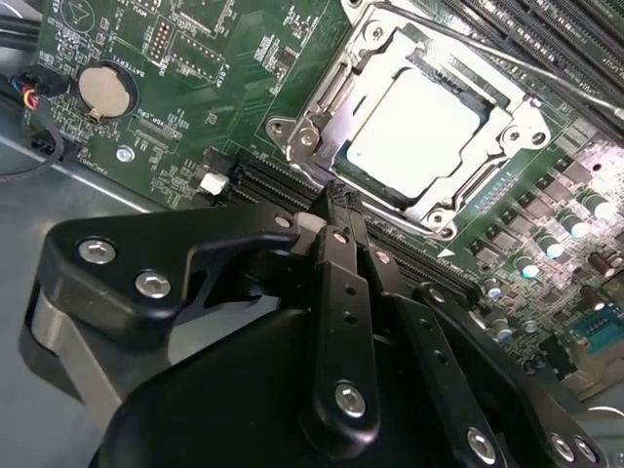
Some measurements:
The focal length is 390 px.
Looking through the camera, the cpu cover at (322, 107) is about 152 mm away.
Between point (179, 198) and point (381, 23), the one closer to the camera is point (381, 23).
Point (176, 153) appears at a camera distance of 171 mm.
